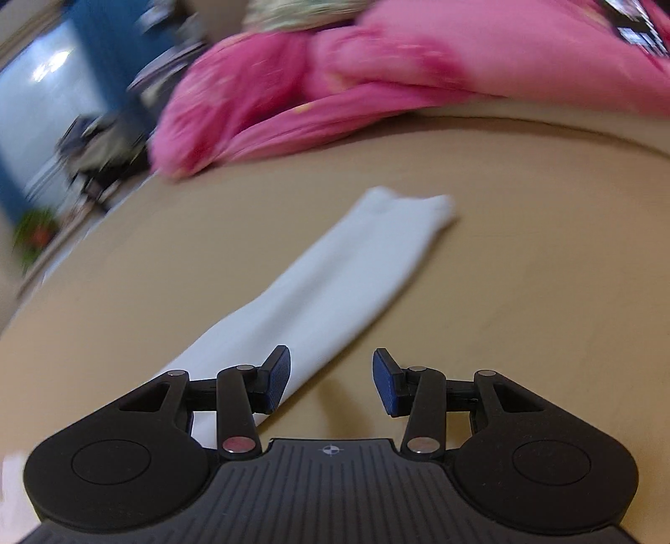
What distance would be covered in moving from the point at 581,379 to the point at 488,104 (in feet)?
1.224

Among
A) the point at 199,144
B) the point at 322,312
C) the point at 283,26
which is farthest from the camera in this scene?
the point at 199,144

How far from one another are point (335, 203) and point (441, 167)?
0.430 ft

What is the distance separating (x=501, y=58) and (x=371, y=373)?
15.38 inches

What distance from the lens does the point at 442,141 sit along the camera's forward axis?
377 mm

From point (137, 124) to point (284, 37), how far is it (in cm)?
176.5

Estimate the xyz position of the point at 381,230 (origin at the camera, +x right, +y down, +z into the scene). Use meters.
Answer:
(0.041, -0.042, 0.264)

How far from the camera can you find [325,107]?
0.448 m

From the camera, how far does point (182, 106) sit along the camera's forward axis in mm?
689

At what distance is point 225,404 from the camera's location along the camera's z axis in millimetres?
74

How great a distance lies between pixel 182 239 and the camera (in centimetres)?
46.0

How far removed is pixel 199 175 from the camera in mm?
745

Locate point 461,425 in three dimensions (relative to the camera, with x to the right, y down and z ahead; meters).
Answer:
(0.058, 0.067, 0.123)

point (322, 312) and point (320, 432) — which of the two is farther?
point (322, 312)

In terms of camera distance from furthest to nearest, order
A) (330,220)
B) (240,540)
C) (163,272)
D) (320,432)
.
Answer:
1. (163,272)
2. (330,220)
3. (320,432)
4. (240,540)

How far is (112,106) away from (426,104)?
7.752ft

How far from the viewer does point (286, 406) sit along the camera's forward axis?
18.6 centimetres

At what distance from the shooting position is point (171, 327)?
0.972 feet

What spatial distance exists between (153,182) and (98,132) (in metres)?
1.021

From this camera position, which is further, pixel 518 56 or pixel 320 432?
pixel 518 56

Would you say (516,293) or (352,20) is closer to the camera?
(516,293)

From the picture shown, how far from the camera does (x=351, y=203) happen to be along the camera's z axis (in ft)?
1.105

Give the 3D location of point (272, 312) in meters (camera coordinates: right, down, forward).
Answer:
(-0.048, 0.026, 0.239)
